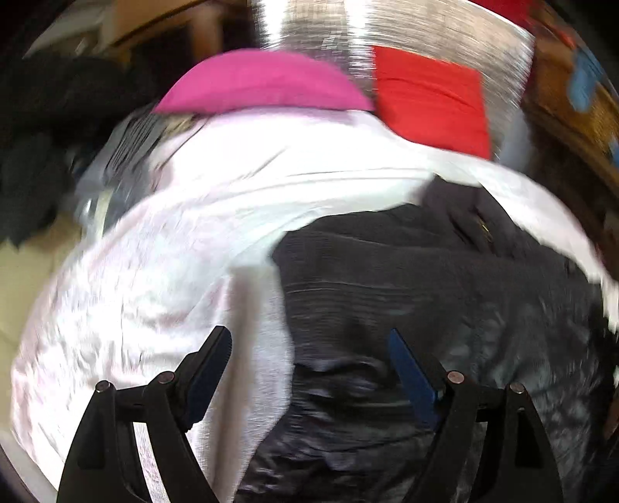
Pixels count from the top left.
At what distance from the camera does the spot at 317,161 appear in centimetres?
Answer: 39.2
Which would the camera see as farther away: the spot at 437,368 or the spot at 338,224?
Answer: spot at 338,224
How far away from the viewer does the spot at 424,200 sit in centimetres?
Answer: 30.0
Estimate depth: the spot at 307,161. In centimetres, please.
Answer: 39.3
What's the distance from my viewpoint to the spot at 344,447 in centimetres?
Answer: 12.5
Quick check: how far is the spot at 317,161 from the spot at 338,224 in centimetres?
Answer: 18.9
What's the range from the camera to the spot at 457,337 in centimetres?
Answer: 15.4
